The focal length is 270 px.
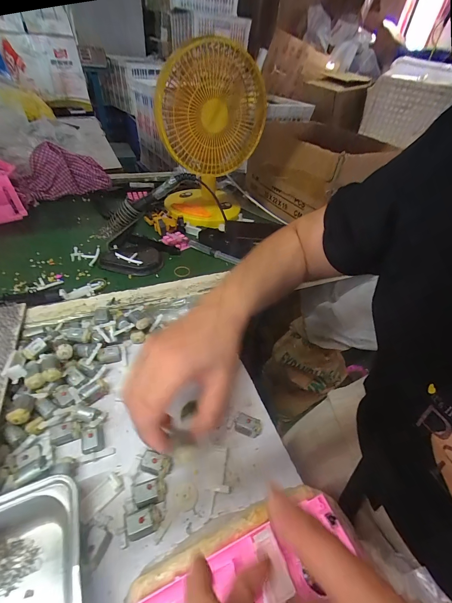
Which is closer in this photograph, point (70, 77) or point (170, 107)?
point (170, 107)

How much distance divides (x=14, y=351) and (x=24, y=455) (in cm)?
12.5

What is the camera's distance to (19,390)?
1.025 ft

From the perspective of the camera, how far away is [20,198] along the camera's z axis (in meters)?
0.616

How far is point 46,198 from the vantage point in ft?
2.241

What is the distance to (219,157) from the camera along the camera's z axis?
0.581 meters

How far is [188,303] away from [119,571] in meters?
0.313

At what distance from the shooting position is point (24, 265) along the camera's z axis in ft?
1.624

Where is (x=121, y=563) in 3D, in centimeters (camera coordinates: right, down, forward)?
(-8.8, 22.1, 22.9)

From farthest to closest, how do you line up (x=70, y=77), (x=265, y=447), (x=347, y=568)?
1. (x=70, y=77)
2. (x=265, y=447)
3. (x=347, y=568)

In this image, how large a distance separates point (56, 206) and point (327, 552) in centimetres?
79.5

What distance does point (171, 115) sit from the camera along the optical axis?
0.493 meters

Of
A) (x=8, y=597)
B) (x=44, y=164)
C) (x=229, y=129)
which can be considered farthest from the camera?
(x=44, y=164)

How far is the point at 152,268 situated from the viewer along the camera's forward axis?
507mm

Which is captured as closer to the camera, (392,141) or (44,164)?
(44,164)

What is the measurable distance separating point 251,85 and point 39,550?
0.731 m

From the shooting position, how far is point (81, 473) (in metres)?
0.272

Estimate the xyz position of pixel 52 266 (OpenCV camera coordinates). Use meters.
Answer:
(-0.315, -0.063, 0.495)

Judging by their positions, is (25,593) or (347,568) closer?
(347,568)

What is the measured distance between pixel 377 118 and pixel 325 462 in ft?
3.981

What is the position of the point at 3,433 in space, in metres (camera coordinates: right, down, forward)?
(-0.225, 0.134, 0.276)

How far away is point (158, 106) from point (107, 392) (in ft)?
1.960

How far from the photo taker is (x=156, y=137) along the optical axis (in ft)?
5.294
